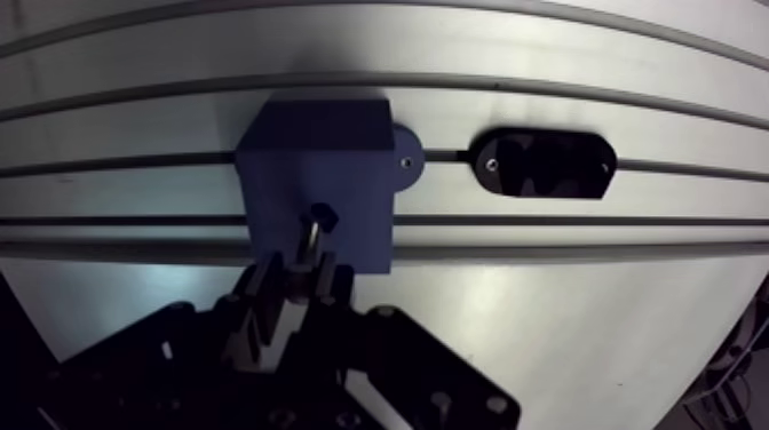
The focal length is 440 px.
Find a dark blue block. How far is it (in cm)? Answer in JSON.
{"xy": [314, 154], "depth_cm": 19.7}
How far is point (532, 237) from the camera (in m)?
0.316
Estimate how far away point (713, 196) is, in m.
0.295
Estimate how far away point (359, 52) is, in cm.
23.5
